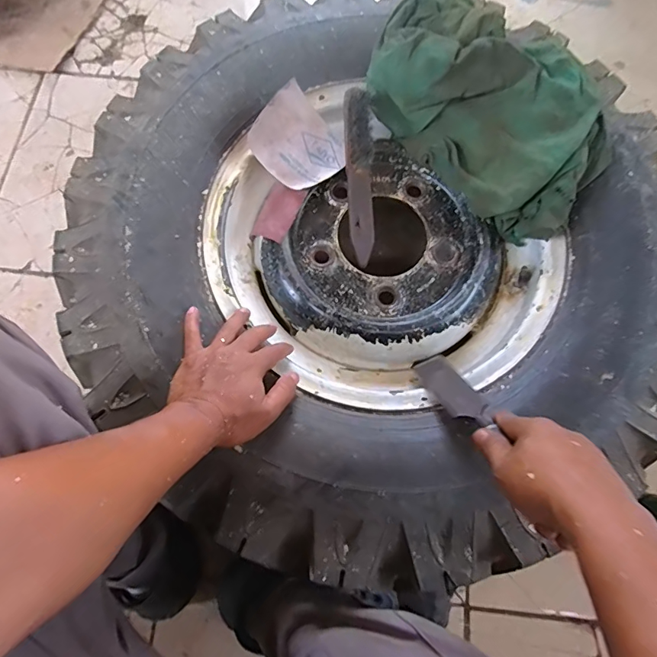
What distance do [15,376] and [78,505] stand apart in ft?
0.326

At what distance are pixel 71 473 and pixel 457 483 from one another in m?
0.332

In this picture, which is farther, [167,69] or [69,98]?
[69,98]

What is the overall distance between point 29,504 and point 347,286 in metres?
0.398

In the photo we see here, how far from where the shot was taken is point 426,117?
1.873ft

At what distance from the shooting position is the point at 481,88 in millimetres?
544

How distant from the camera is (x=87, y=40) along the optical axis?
849 mm

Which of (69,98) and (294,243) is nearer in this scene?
(294,243)

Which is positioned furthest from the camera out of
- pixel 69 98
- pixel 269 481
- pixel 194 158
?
pixel 69 98

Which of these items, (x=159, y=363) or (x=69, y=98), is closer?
(x=159, y=363)

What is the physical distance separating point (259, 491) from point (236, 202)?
359 millimetres

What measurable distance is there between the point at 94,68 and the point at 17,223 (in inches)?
13.43

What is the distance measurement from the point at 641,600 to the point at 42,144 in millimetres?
973

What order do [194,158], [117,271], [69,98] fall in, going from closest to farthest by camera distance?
[117,271], [194,158], [69,98]

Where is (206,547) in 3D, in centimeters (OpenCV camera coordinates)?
(-15.5, 27.7, 57.6)

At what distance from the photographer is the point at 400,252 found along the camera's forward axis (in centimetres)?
78.9

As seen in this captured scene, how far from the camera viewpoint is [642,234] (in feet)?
1.697

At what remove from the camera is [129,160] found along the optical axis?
530 millimetres

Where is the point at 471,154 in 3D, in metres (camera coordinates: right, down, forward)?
(0.181, -0.221, 0.565)

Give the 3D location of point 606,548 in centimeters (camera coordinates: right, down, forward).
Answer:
(15.2, 12.0, 25.0)

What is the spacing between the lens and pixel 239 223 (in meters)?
0.593

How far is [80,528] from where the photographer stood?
0.832 feet

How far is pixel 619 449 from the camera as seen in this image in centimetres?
46.0
